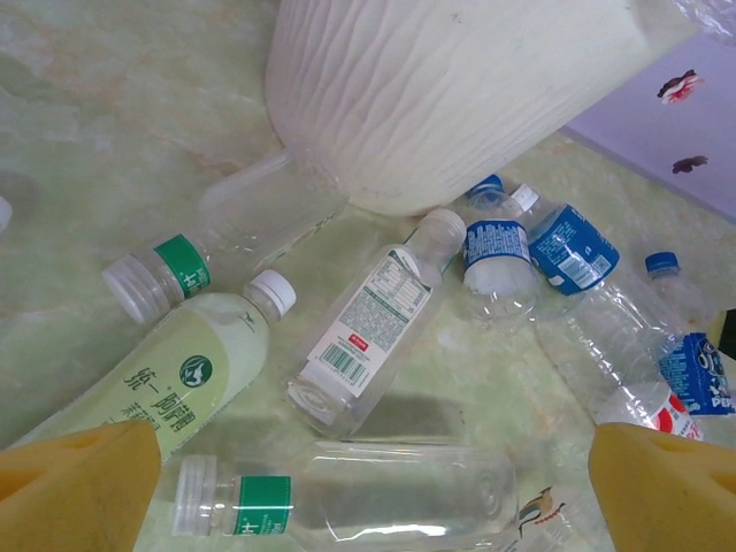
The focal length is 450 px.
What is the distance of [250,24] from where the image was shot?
409 millimetres

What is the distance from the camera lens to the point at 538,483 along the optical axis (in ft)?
1.227

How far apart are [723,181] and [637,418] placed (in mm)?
473

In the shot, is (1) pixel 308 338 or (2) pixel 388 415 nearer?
(1) pixel 308 338

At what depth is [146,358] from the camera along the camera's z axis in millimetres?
236

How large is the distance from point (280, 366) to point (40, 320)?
14.7 centimetres

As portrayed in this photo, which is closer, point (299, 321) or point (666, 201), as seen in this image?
point (299, 321)

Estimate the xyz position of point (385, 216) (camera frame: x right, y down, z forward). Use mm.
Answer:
(15, -51, 393)

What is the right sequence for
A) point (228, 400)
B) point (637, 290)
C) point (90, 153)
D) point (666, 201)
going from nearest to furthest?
point (228, 400) → point (90, 153) → point (637, 290) → point (666, 201)

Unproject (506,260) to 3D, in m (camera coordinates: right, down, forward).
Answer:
(0.112, -0.012, 0.364)

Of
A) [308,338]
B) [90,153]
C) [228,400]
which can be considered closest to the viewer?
[228,400]

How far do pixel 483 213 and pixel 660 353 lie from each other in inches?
9.69

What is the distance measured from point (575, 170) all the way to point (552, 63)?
1.209 feet

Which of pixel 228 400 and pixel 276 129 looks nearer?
pixel 228 400

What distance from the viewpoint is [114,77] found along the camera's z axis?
0.336 m

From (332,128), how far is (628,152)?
0.503m

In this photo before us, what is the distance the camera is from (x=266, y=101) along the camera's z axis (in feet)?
1.255

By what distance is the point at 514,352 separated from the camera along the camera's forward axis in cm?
41.0

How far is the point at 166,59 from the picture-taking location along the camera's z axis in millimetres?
361

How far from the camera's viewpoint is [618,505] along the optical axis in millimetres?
82

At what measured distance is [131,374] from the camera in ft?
0.755

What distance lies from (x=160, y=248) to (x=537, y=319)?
1.111ft

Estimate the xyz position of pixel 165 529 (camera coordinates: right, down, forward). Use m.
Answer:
(-0.117, 0.146, 0.257)
